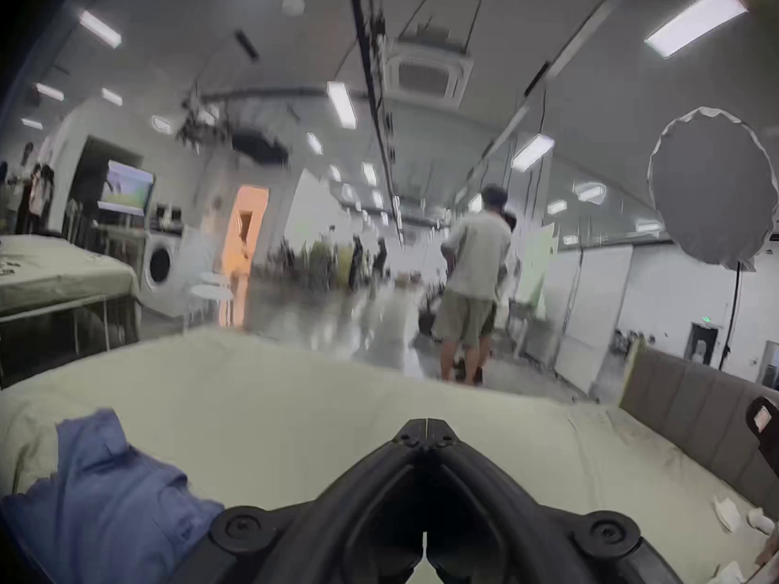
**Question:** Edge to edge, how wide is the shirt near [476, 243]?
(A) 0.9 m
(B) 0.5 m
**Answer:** B

